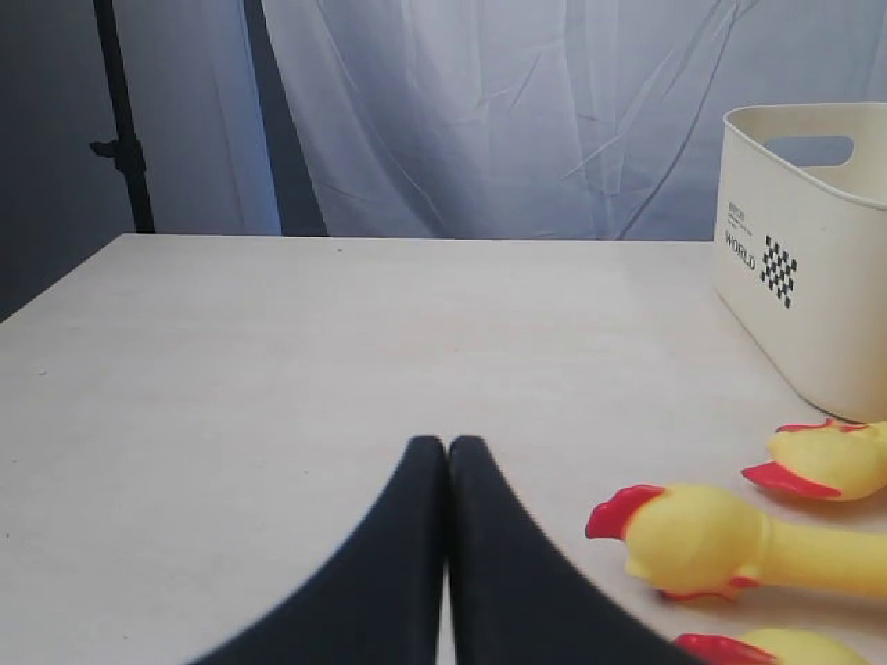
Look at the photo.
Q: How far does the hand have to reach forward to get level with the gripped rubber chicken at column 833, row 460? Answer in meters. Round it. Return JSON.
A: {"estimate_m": 0.20}
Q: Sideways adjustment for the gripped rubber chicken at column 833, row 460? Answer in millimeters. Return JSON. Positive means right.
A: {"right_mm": 196}
